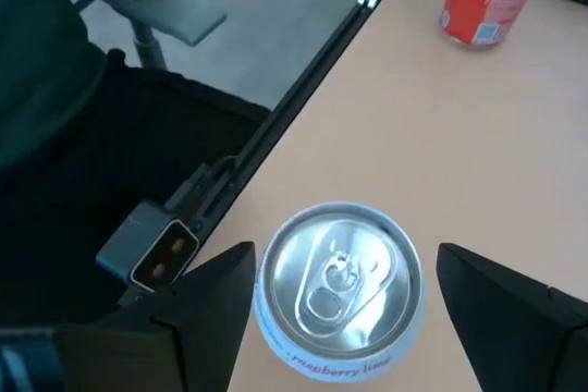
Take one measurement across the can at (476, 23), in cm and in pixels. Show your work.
True span ≈ 6.2 cm
Edge pixels: (441, 23), (512, 23)
Apparent span = 512 - 441 = 71 px
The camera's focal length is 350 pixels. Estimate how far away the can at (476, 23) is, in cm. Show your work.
Distance = focal length * true span / apparent span = 350 * 6.2 / 71 = 30.6 cm
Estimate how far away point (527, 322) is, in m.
0.07
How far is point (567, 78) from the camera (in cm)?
32.6
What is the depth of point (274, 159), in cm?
28.8
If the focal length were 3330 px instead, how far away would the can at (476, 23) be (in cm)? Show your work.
Distance = focal length * true span / apparent span = 3330 * 6.2 / 71 = 290.8 cm
